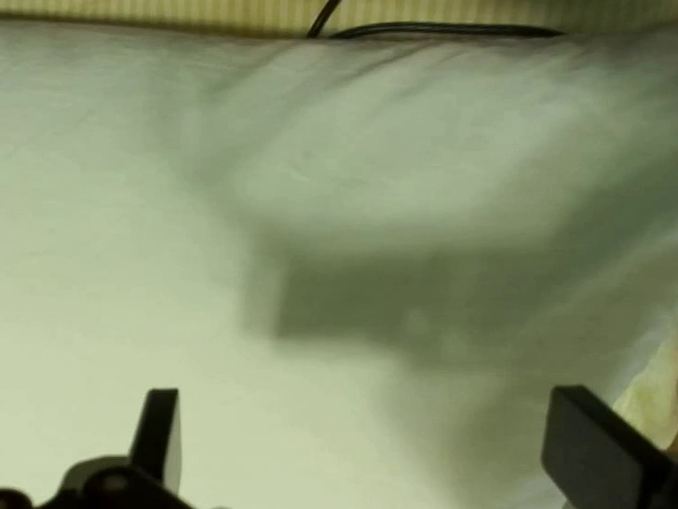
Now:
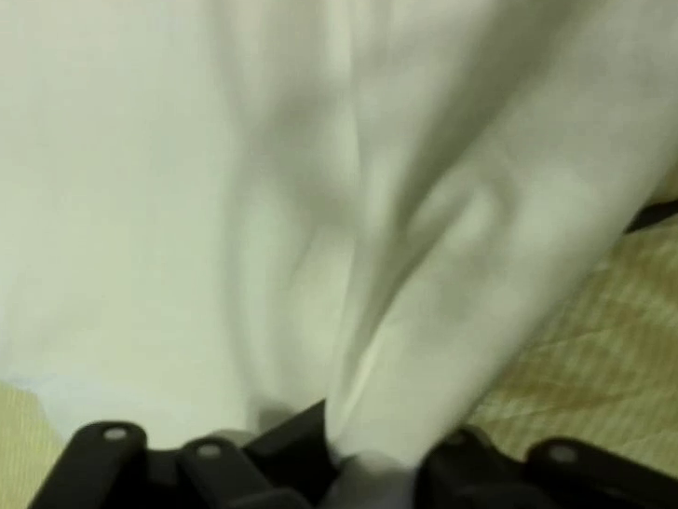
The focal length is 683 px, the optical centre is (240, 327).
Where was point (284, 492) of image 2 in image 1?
on the gripper
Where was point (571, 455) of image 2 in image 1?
on the gripper
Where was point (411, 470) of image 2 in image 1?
on the gripper
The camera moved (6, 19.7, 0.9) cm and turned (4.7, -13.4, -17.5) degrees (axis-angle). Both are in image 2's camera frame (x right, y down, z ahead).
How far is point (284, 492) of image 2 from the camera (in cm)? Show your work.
In image 1: it moves with the camera, so can't triangulate
Estimated depth ≈ 10.4 cm
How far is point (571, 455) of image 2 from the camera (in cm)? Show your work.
In image 1: it moves with the camera, so can't triangulate
Estimated depth ≈ 11.9 cm
